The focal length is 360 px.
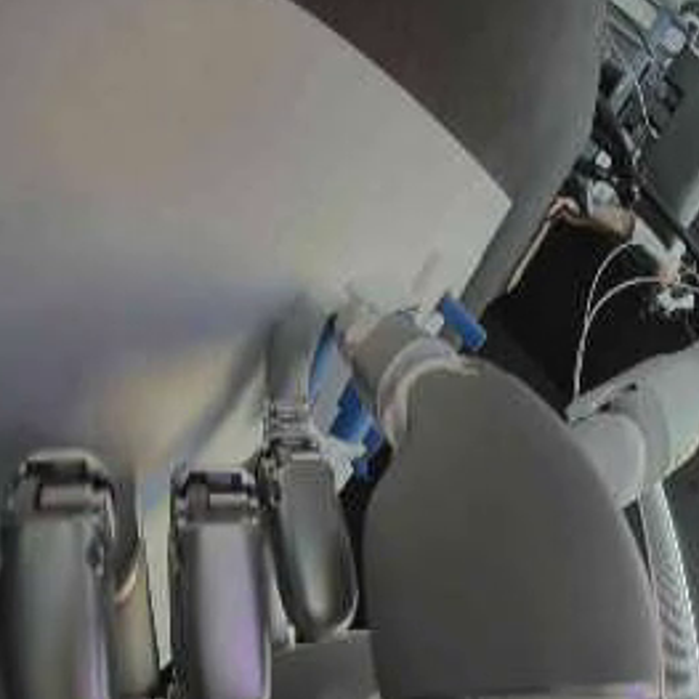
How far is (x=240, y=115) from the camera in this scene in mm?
69

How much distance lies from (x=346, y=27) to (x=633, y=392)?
0.410 meters

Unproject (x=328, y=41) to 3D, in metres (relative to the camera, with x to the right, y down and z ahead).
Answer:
(-0.005, -0.059, 0.075)

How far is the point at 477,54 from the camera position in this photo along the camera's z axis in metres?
0.125

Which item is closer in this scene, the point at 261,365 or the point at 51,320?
the point at 51,320

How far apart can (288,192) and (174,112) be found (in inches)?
1.54

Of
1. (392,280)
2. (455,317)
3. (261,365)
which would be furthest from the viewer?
(455,317)

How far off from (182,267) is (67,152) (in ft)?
0.116

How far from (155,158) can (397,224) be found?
0.112 metres

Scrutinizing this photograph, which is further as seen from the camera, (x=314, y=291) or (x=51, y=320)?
(x=314, y=291)

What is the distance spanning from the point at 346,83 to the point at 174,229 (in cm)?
5.3

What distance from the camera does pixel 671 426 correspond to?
0.955 feet

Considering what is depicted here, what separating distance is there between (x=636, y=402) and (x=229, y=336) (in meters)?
0.408

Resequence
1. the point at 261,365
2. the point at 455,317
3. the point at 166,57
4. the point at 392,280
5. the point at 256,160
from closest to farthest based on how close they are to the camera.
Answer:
the point at 166,57 → the point at 256,160 → the point at 261,365 → the point at 392,280 → the point at 455,317

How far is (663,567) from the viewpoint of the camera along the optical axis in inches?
71.09

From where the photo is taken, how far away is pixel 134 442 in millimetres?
91

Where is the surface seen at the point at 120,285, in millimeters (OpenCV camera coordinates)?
(-48, -12, 66)

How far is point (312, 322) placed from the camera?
12.6 centimetres

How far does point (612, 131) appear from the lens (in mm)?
555

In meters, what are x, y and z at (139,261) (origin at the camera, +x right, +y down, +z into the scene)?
(-0.044, -0.016, 0.068)

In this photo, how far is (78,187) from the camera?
0.049 metres

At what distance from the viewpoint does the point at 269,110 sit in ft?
0.244

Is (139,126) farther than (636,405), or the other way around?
(636,405)
